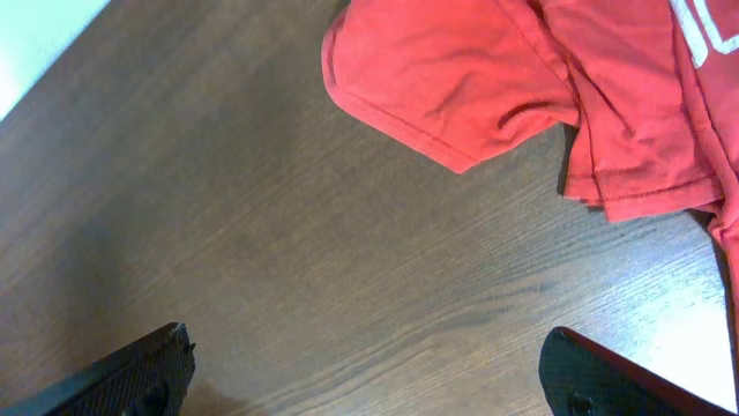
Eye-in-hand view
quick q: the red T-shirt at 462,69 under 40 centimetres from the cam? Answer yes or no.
Yes
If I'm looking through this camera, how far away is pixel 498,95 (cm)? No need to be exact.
Roughly 27 centimetres
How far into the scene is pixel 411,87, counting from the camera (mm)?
Roughly 283 millimetres
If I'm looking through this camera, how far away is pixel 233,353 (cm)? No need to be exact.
Roughly 35 centimetres
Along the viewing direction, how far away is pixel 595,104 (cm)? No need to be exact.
Roughly 25 centimetres
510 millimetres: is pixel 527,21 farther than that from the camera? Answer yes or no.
No
